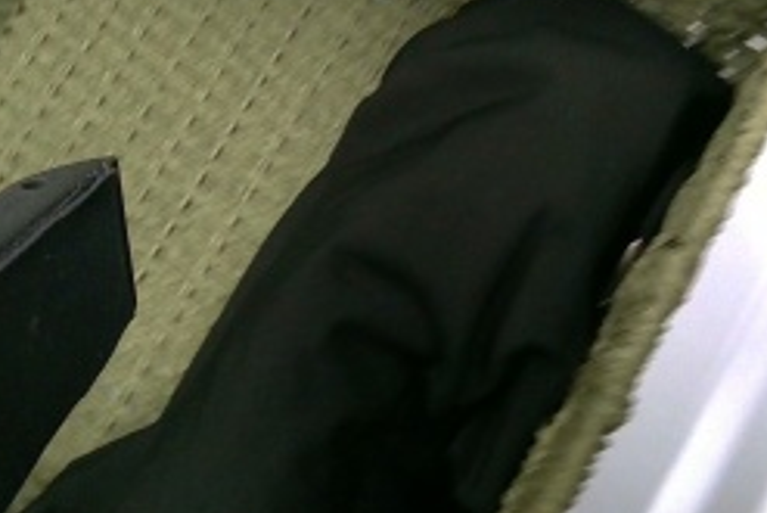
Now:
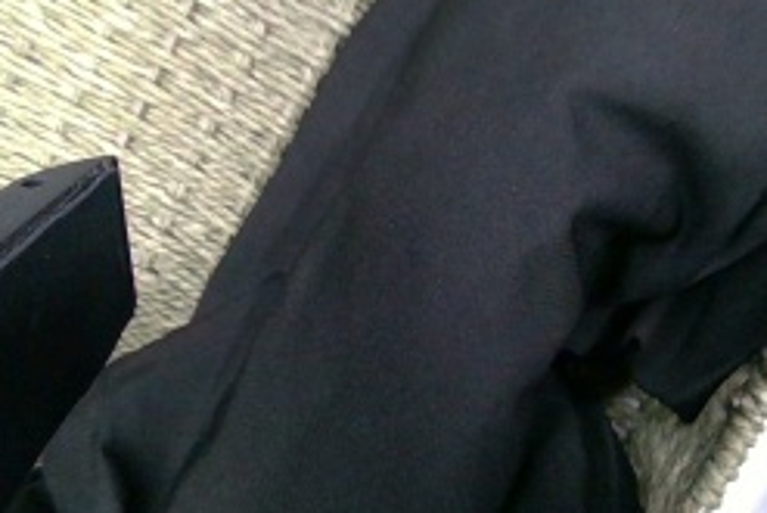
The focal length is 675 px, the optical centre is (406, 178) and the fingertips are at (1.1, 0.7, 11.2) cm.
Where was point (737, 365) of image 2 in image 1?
[508, 481]
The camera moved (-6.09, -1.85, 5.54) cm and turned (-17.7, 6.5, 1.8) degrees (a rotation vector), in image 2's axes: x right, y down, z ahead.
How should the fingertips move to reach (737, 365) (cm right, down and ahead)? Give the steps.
Same point in image 1: (508, 481)
Lens distortion: small
Corrected for the turn = (508, 481) rotated by (17.7, -6.5, -1.8) degrees = (431, 251)
Shift in x = 431 - 737 = -306 px
Pixels from centre = 431 - 406 = 25 px
Depth = (focal length * move right - pixels from centre * move ahead) / shift = (675 * (-6.09) - 25 * 5.54) / (-306) = (-4110.75 - 138.5) / (-306) = -4249.25 / (-306) = 13.9 cm
Right of the camera = (x - centre x) * depth / focal length = (737 - 406) * 13.9 / 675 = 6.8 cm
Down from the camera = (y - centre y) * depth / focal length = (365 - 178) * 13.9 / 675 = 3.9 cm
Offset = (right, down, depth) - fingertips = (6.8, 3.9, 13.9) - (1.1, 0.7, 11.2) = (5.7, 3.2, 2.7) cm
Between the fingers? no
